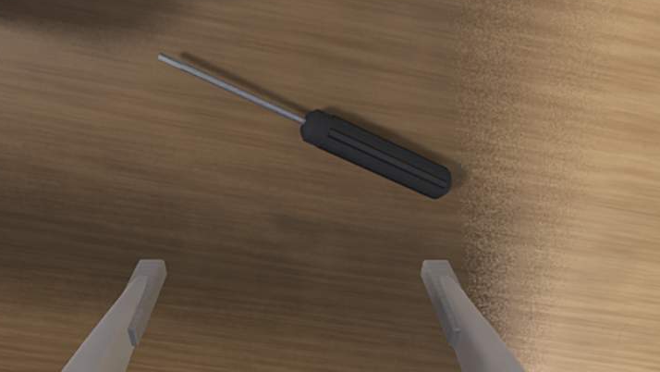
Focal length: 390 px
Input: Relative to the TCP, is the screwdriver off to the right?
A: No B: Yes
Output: B
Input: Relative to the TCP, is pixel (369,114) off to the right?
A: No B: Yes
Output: B
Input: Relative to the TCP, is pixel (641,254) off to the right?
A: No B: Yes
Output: B
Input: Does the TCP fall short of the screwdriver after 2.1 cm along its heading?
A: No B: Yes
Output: B
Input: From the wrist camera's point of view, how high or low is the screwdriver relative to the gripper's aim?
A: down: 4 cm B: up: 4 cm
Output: B
